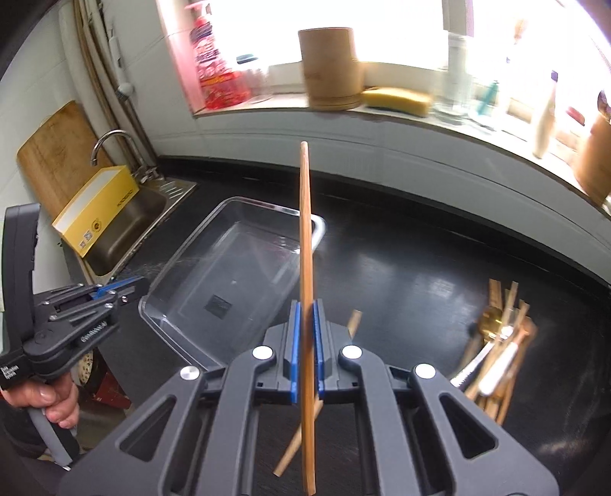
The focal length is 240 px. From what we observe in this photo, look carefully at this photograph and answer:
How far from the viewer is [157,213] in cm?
51.8

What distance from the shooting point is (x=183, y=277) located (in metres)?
0.366

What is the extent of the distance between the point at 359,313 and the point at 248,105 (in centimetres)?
44.2

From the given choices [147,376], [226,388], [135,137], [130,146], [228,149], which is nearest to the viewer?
[226,388]

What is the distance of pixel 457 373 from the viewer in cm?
22.3

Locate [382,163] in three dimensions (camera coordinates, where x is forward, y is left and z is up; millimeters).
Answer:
(359, -126, 146)

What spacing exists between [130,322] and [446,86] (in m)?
0.673

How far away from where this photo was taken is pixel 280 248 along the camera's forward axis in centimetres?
38.4

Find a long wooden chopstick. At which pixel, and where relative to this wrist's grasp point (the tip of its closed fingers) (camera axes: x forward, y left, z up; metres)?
[305,237], offset (0.017, 0.002, 0.045)

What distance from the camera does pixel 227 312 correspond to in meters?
0.323

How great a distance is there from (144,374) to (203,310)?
0.156m

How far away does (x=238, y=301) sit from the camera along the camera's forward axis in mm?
332

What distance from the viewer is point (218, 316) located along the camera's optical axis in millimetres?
321

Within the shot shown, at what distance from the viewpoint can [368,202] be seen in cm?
41.9

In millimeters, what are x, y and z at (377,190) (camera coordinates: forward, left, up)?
(391, -125, 106)

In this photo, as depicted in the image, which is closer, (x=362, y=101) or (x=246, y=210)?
(x=362, y=101)

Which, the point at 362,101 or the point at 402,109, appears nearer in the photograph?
the point at 402,109

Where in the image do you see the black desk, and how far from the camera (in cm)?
(401, 275), 32.5 cm

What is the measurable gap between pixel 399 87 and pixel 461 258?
0.298 metres
